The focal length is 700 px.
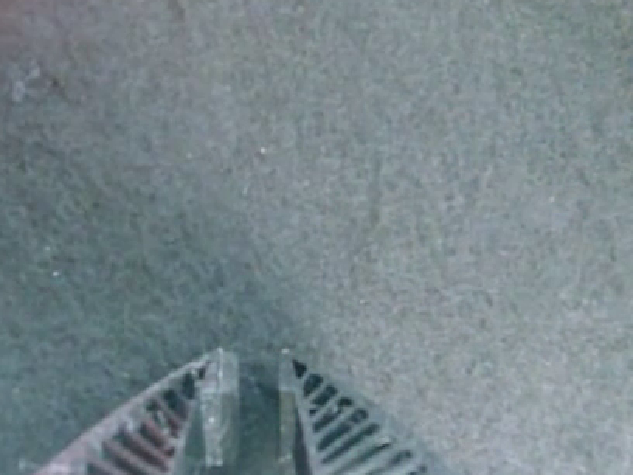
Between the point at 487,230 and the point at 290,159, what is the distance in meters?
0.040

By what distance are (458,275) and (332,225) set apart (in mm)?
26

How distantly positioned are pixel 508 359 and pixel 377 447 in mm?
40

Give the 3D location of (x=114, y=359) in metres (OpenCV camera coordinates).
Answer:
(-0.036, 0.022, 0.123)

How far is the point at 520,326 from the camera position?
0.134 metres

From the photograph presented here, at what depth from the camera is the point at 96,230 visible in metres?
0.125

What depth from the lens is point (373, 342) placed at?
12.9cm

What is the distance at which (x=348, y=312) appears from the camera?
130mm

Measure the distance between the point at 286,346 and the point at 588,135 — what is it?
73 mm

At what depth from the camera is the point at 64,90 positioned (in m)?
0.128

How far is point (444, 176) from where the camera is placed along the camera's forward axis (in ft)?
0.447

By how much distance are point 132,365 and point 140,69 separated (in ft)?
0.179

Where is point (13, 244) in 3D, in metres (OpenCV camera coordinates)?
(-0.054, 0.001, 0.124)

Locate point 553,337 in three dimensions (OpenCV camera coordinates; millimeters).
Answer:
(45, 19, 135)

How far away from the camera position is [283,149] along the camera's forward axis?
0.132 m

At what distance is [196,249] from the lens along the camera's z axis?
12.7cm

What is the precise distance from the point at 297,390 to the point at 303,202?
0.035 m

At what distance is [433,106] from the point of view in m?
0.138
